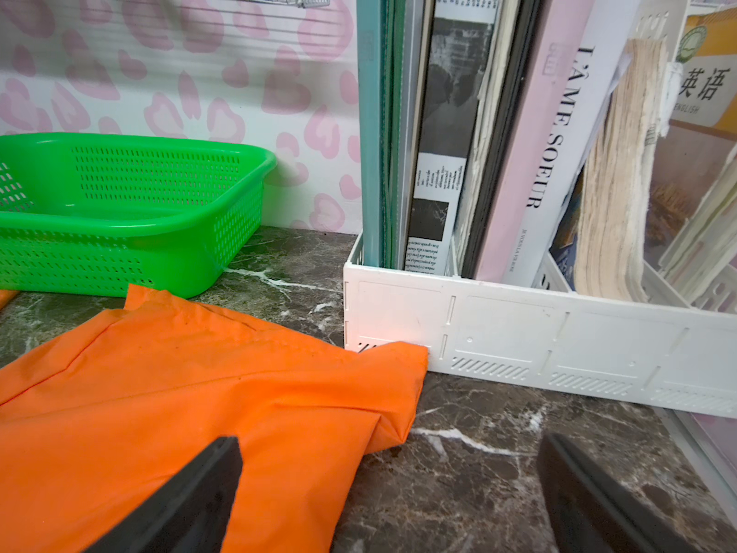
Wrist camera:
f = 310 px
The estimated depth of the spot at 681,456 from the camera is 21.0 cm.
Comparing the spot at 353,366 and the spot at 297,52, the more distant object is the spot at 297,52.
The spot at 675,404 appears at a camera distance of 23.6 cm.
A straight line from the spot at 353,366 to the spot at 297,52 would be 38.5 cm long.
